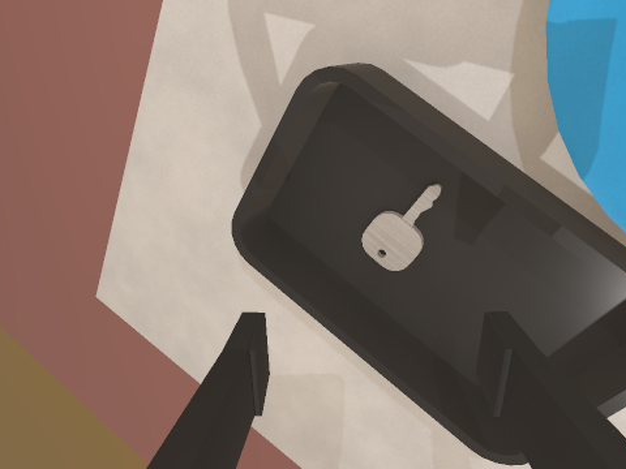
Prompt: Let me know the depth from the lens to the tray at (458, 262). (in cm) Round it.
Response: 19 cm

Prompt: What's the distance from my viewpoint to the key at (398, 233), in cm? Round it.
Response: 19 cm

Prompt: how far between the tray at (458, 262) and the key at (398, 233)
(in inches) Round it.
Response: 1 in

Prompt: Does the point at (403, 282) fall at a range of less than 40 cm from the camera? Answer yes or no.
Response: yes

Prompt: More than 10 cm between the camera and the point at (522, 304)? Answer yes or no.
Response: yes

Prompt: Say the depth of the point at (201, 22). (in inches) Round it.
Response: 8 in

